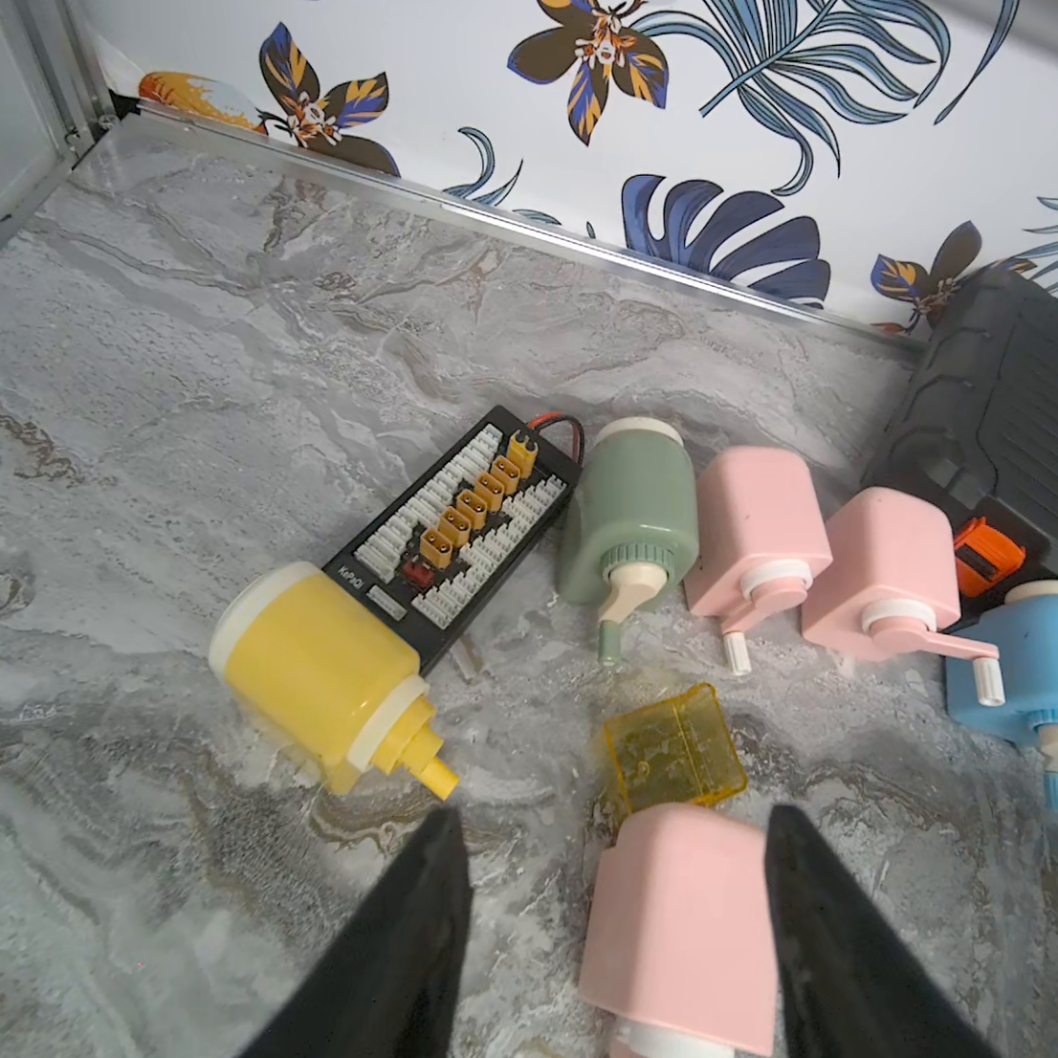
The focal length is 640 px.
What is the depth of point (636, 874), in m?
0.23
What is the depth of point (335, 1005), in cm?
5.8
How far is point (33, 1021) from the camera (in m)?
0.22
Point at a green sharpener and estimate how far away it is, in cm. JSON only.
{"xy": [622, 519], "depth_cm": 29.0}
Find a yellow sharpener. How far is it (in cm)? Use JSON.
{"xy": [319, 679], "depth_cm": 22.0}
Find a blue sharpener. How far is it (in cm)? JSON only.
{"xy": [1036, 653], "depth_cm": 33.3}
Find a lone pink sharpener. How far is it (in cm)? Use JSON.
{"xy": [667, 922], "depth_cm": 21.7}
